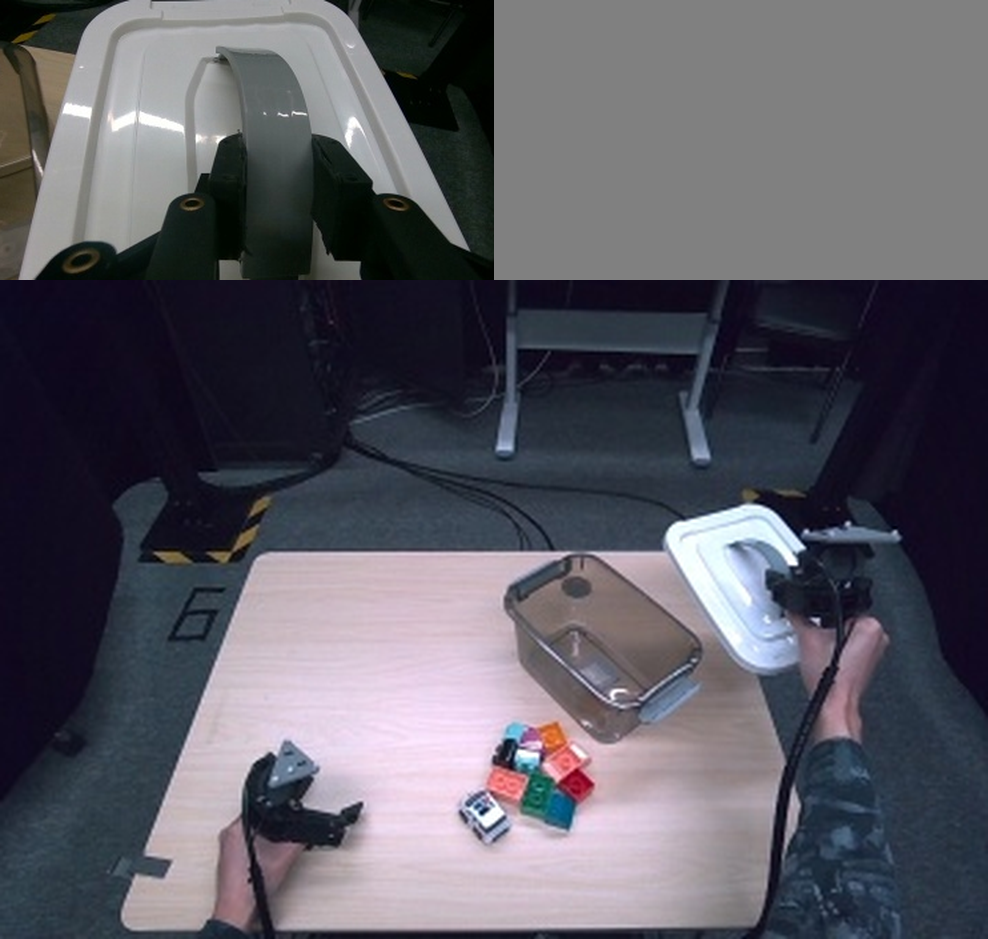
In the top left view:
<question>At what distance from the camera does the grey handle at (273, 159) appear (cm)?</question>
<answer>9.5</answer>
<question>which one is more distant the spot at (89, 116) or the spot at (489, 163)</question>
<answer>spot at (489, 163)</answer>
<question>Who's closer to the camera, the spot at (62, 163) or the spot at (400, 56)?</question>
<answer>spot at (62, 163)</answer>
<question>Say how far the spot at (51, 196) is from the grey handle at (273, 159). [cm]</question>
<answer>12.6</answer>
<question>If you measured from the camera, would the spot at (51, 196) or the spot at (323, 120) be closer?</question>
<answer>spot at (51, 196)</answer>
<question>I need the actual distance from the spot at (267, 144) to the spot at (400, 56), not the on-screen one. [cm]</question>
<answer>169.5</answer>
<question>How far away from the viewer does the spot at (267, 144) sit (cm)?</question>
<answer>9.7</answer>
